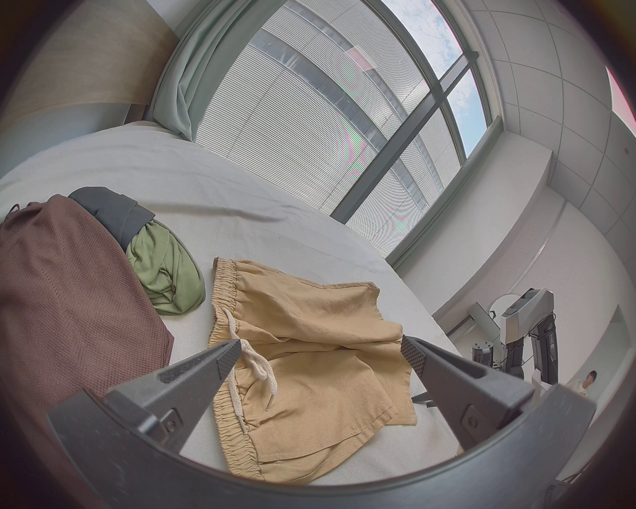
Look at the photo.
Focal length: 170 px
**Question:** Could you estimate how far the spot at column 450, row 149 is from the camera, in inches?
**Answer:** About 56.0 inches.

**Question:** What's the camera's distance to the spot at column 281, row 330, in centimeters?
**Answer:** About 20.8 centimeters.

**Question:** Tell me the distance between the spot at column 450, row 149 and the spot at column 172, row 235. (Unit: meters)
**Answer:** About 2.402 meters.

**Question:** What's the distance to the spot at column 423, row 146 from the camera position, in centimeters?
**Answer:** About 130.1 centimeters.

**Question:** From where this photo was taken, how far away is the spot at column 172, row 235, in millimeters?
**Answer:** About 222 millimeters.

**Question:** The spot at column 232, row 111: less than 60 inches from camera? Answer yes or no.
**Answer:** Yes.

